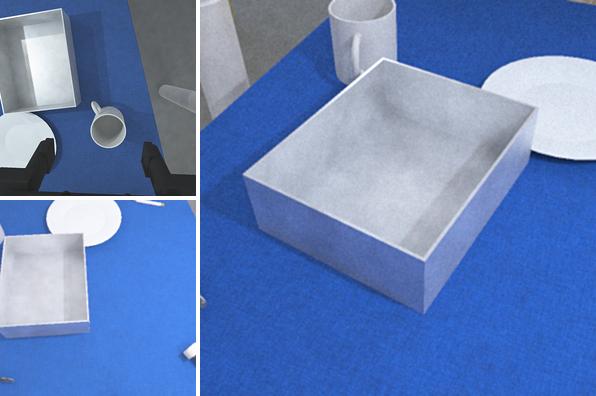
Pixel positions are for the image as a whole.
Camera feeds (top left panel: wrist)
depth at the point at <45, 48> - 21 inches
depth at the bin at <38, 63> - 21 inches
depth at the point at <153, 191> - 22 inches
